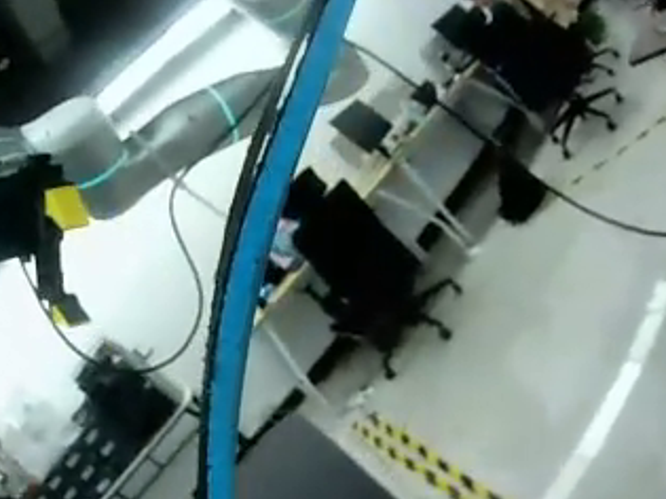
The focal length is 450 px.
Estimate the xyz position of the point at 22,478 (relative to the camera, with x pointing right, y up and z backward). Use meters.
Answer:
(-2.259, -1.631, -2.373)

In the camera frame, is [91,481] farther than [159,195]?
No

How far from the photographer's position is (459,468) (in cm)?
141.7

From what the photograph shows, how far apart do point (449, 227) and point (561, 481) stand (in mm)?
2164

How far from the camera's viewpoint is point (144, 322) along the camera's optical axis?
110.64 inches

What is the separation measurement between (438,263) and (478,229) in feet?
1.245

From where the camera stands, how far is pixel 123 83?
105.99 inches

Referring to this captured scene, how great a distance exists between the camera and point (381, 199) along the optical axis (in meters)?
3.349

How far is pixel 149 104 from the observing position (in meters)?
3.164

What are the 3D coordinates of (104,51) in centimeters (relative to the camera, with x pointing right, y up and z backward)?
(-149.9, 152.7, -271.5)

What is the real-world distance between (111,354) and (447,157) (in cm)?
301.6

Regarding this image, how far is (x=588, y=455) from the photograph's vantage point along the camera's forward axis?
102.6cm

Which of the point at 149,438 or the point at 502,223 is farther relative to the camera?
the point at 502,223

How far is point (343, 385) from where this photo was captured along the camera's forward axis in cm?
281.0

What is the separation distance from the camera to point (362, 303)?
261.4cm

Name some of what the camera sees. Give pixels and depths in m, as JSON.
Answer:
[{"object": "insole", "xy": [246, 261], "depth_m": 0.080}]

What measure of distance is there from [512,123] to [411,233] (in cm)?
163.0

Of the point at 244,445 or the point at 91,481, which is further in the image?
the point at 244,445
